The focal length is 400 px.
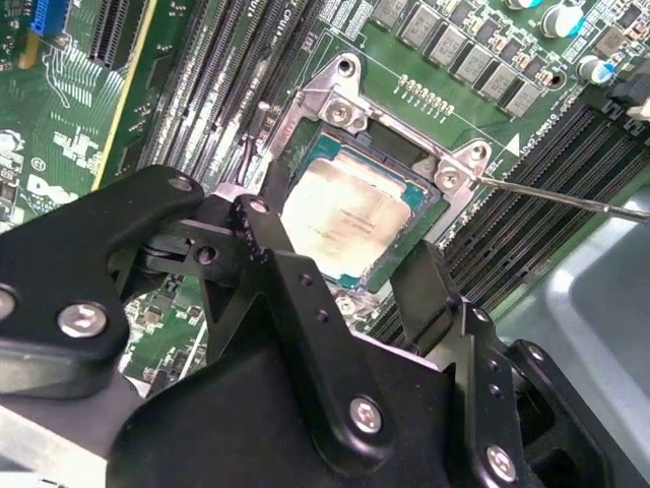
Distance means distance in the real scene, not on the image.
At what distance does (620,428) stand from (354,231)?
107mm

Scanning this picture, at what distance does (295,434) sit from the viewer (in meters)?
0.064

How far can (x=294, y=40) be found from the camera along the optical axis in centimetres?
12.7

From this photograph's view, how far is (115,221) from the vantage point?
83mm

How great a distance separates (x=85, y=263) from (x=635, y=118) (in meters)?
0.157

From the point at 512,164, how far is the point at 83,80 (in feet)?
0.504

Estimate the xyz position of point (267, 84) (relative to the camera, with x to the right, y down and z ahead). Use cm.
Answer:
(-1.9, -5.2, 13.4)

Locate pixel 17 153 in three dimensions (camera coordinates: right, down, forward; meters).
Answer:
(-0.114, -0.033, 0.149)

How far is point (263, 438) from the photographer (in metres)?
0.061

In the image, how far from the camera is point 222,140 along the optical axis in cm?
14.4

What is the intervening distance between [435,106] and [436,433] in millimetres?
104

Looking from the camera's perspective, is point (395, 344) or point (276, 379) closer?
point (276, 379)

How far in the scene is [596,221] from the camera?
0.159m

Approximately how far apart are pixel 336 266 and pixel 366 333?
0.047 meters

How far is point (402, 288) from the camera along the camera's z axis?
0.481ft

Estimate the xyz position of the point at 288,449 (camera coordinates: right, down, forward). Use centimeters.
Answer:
(-0.5, 3.2, 6.1)

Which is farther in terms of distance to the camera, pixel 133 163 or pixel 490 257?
pixel 490 257

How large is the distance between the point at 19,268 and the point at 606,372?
0.549 ft

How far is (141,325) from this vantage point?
0.640ft

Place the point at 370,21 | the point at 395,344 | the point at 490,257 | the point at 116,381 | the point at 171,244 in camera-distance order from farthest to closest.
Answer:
the point at 395,344 → the point at 490,257 → the point at 370,21 → the point at 171,244 → the point at 116,381

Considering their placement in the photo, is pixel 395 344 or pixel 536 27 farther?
pixel 395 344

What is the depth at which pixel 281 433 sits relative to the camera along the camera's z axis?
63mm

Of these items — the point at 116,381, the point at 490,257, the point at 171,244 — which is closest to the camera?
the point at 116,381
